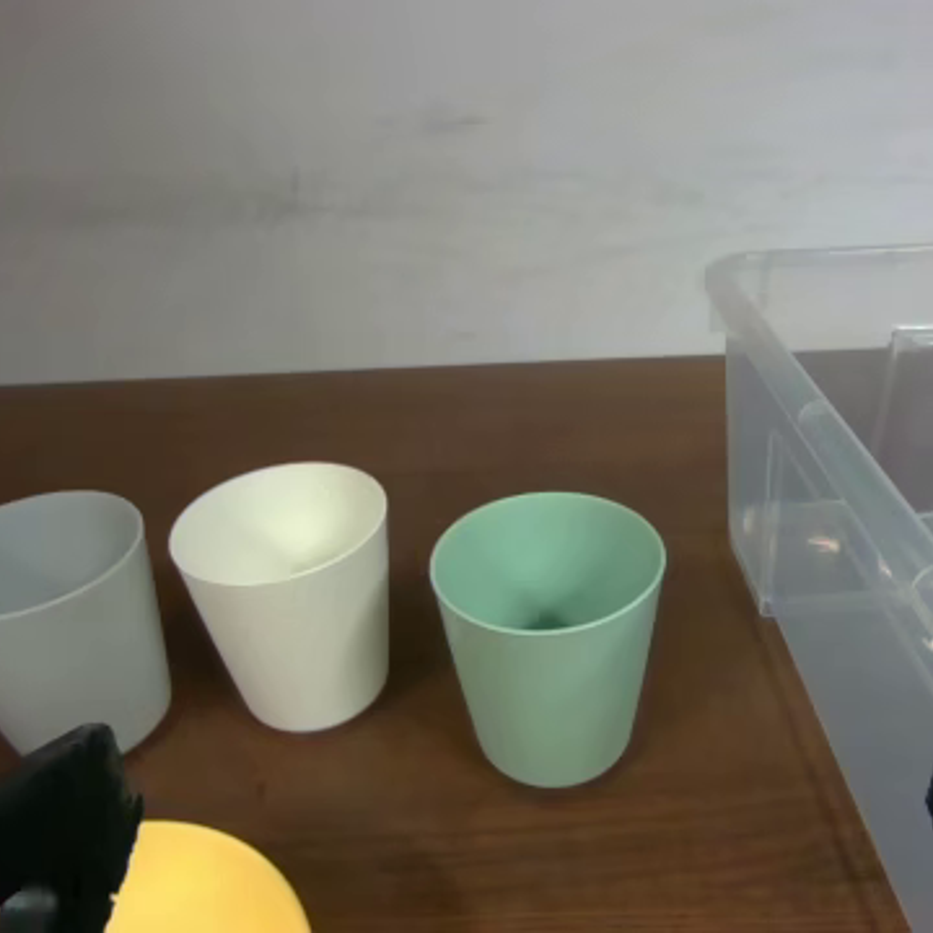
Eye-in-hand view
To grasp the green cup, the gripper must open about 6.7 centimetres.
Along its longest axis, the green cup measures 10.0 centimetres.
